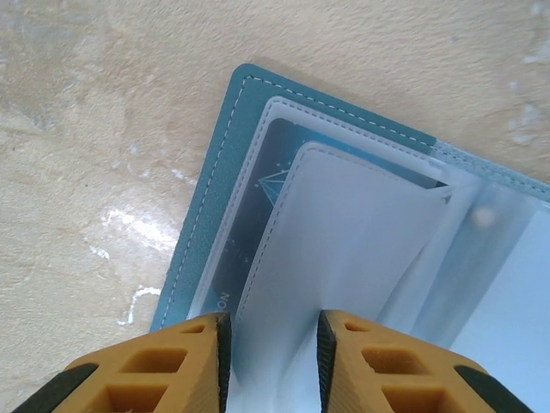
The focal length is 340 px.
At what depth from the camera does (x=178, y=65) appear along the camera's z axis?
0.320 ft

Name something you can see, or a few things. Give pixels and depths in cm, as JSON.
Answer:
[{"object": "opened card holder", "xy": [344, 216], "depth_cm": 8.5}]

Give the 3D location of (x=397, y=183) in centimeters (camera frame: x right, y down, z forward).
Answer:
(3.1, -0.5, 8.4)

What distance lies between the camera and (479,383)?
0.058 meters

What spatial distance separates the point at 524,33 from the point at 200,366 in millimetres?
113

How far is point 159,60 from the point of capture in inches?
3.84

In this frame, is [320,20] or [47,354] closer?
[320,20]

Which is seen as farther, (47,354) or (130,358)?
(47,354)

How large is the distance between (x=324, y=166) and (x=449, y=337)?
0.199 ft

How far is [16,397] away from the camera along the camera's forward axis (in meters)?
0.132

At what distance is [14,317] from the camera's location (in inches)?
4.83

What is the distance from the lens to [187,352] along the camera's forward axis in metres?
0.070

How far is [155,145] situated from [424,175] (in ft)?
0.252

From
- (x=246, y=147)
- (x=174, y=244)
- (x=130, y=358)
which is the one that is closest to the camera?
(x=130, y=358)

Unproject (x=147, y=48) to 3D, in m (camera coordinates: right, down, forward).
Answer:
(-0.036, -0.045, 0.097)

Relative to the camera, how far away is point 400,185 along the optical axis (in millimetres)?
84

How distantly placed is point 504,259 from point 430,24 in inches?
2.56

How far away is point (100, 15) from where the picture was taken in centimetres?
9.6
